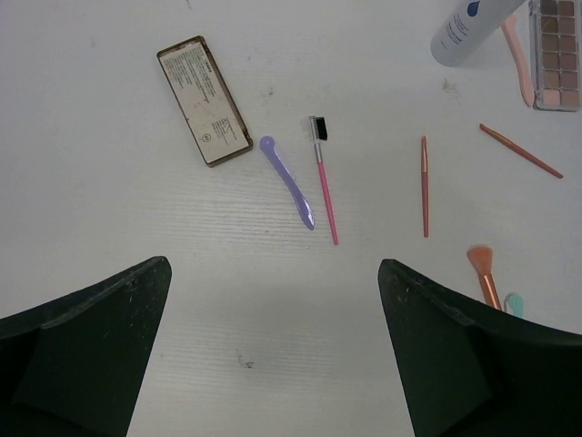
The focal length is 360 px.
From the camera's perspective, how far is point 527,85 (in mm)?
381

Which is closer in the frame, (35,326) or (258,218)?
(35,326)

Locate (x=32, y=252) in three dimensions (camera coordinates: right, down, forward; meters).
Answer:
(-0.248, 0.028, 0.342)

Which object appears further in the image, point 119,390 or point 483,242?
point 483,242

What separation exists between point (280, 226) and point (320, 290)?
2.96 inches

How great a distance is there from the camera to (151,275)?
0.13 meters

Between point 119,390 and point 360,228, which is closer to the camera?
point 119,390

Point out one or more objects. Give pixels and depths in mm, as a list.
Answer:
- pink-handled brush (323, 188): 361 mm
- closed palette (205, 100): 354 mm
- purple stick (285, 171): 361 mm

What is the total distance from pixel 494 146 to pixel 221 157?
0.943ft

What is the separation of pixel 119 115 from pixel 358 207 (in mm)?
261

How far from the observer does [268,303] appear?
13.72 inches

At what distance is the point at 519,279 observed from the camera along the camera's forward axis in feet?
1.19

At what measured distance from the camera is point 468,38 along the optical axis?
0.34 metres

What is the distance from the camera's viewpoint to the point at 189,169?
0.36 meters

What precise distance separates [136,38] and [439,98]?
327 mm

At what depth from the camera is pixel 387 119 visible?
0.37 meters

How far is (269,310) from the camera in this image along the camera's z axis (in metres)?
0.35

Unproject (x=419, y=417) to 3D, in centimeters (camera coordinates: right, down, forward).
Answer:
(4.0, 5.8, 10.5)
